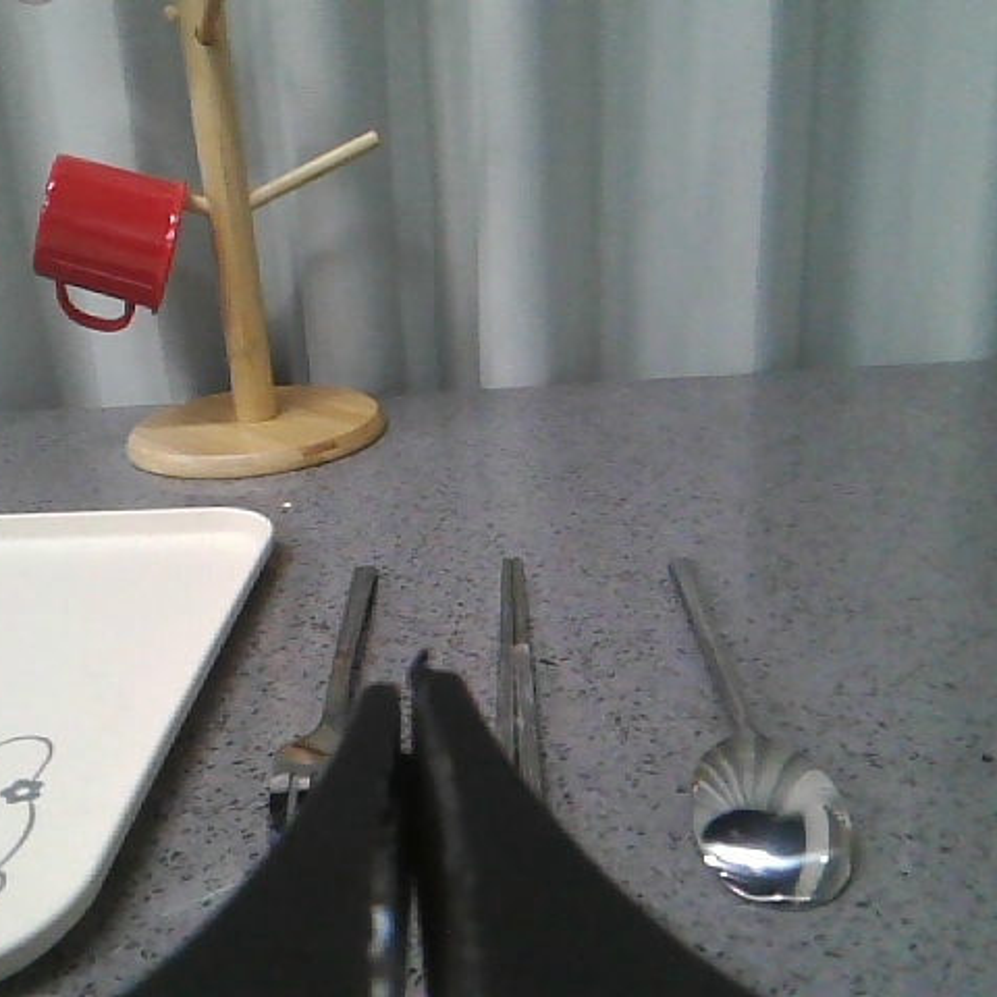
Is the fork @ column 302, row 759 less than 0.07 m from the gripper's fingertips? Answer yes or no.
Answer: No.
